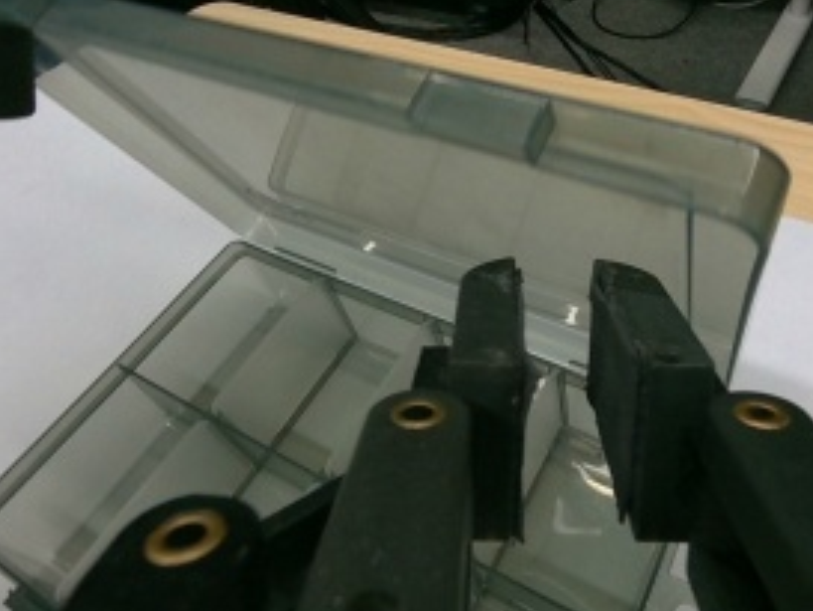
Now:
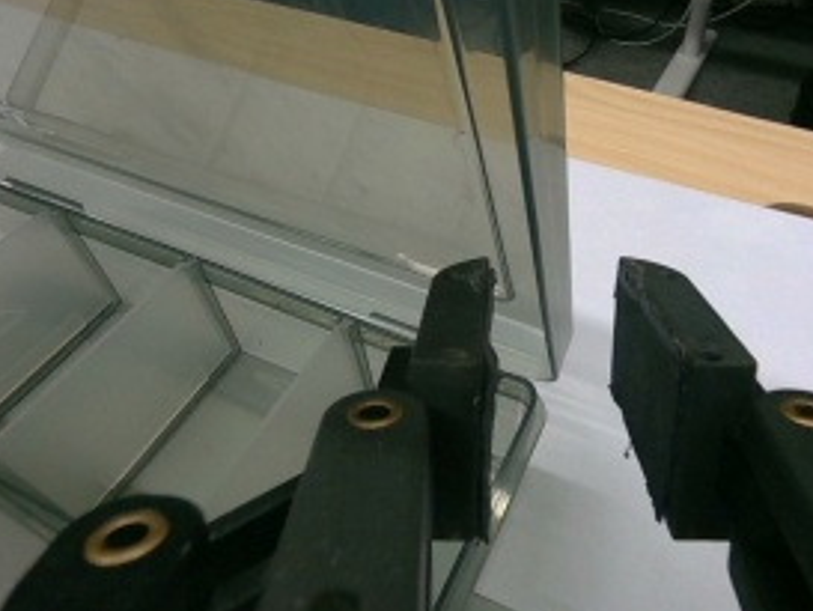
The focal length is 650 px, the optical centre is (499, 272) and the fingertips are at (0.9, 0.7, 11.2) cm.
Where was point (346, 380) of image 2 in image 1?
[552, 418]
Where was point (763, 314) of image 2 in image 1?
out of view
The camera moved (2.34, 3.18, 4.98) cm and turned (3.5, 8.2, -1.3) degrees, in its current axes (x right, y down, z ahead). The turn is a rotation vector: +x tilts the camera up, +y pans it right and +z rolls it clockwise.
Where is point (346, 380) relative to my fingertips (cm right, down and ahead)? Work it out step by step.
In image 1: (552, 418)
Lens distortion: small
Corrected for the turn = (552, 418) rotated by (-3.5, -8.2, 1.3) degrees = (455, 460)
Parallax in x = 455 - 346 = 109 px
Pixels from centre = 455 - 499 = -44 px
Depth = (focal length * move right - pixels from centre * move ahead) / parallax = (650 * 2.34 - (-44) * 4.98) / 109 = (1521 - (-219.12)) / 109 = 1740.12 / 109 = 16.0 cm
Right of the camera = (x - centre x) * depth / focal length = (346 - 499) * 16.0 / 650 = -3.8 cm
Down from the camera = (y - centre y) * depth / focal length = (380 - 272) * 16.0 / 650 = 2.7 cm
Offset = (right, down, depth) - fingertips = (-3.8, 2.7, 16.0) - (0.9, 0.7, 11.2) = (-4.7, 2.0, 4.8) cm
Between the fingers? no
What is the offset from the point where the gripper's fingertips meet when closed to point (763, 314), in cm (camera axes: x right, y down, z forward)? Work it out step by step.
In image 1: out of view, so can't triangulate
Depth by eye ≈ 21.0 cm
Right of the camera = (x - centre x) * depth / focal length = (763 - 499) * 21.0 / 650 = 8.5 cm
Down from the camera = (y - centre y) * depth / focal length = (314 - 272) * 21.0 / 650 = 1.4 cm
Offset = (right, down, depth) - fingertips = (8.5, 1.4, 21.0) - (0.9, 0.7, 11.2) = (7.6, 0.7, 9.8) cm
Between the fingers? no
